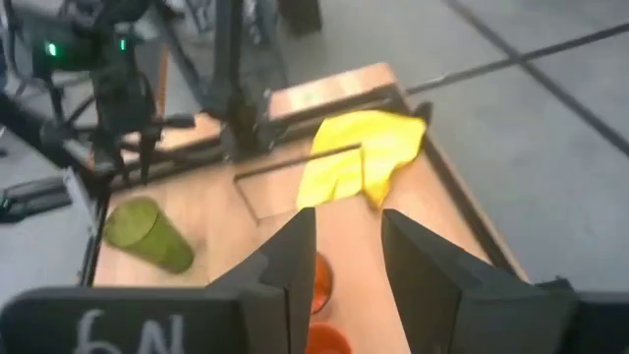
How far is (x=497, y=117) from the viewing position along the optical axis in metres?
1.80

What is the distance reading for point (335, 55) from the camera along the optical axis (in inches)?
92.09

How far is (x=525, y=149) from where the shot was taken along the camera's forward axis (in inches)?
64.67

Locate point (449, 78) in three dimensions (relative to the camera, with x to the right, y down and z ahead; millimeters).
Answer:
(881, -638, 2050)

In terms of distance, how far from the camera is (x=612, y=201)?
4.613 feet

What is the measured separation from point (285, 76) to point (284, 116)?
1.47m

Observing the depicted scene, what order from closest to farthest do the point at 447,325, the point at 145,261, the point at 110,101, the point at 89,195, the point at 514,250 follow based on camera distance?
the point at 447,325, the point at 110,101, the point at 145,261, the point at 89,195, the point at 514,250

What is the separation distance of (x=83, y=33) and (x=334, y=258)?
0.46 m

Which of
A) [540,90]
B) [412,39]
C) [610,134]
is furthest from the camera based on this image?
[412,39]

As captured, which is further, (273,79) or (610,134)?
(273,79)

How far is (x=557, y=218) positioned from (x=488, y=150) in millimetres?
454

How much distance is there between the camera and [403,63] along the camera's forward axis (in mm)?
2178

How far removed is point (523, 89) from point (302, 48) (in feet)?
5.01

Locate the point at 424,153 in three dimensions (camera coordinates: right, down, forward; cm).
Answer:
(23.6, -4.9, 67.8)

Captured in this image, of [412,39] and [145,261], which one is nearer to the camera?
[145,261]

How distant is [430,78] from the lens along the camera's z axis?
2048 mm

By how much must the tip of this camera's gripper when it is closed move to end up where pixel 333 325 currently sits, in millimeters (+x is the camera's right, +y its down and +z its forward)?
(19, 198, 352)

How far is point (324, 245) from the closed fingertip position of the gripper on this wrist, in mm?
443

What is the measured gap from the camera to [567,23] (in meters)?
2.20

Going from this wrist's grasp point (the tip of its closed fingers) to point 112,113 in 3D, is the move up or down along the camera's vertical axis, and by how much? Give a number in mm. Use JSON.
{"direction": "up", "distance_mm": 100}

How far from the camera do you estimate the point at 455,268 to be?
6.6 cm

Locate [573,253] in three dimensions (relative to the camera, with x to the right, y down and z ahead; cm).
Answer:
(107.5, 31.5, 130.2)

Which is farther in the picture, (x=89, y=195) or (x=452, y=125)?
(x=452, y=125)

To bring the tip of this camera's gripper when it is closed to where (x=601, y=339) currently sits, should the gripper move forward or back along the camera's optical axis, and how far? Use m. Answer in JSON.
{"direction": "back", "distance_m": 0.073}

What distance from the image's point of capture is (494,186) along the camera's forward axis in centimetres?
154.7

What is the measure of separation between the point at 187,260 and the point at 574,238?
5.060 feet

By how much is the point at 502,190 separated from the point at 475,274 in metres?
1.71
